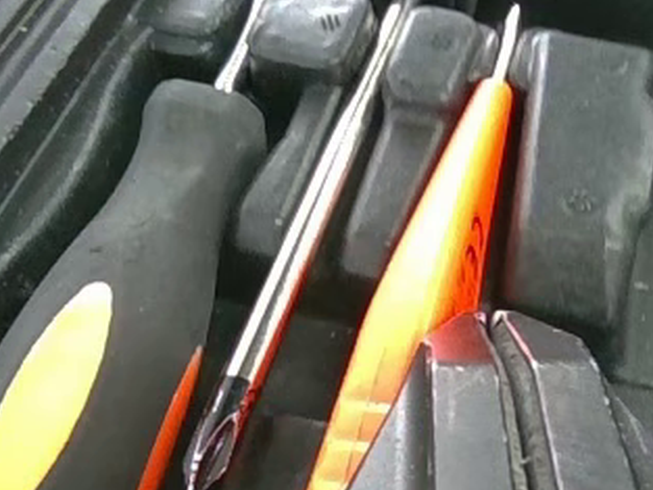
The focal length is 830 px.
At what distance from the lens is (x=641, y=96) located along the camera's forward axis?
4.78 inches

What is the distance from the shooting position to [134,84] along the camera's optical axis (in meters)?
0.132

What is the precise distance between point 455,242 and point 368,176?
0.022 metres

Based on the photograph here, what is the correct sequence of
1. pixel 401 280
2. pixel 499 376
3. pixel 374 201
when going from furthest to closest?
pixel 374 201 > pixel 401 280 > pixel 499 376

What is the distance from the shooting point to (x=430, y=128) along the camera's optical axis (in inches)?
4.85

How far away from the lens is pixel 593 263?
0.108 meters

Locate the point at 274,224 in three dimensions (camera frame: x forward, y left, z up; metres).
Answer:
(0.116, 0.007, 0.003)

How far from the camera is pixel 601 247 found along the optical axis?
10.8 cm

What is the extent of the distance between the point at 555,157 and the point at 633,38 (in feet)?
0.163

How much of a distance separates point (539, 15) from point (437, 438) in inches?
4.28

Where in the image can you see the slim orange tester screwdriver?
(380,403)

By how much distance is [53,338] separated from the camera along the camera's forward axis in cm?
10.0

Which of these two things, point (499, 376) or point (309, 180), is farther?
point (309, 180)

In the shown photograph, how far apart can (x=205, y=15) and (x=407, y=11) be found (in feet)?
0.110

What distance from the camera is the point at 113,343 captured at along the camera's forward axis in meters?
0.101

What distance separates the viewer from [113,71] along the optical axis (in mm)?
133

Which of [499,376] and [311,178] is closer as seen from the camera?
[499,376]

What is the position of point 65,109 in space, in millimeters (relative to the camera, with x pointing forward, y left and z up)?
(127, 38, 20)
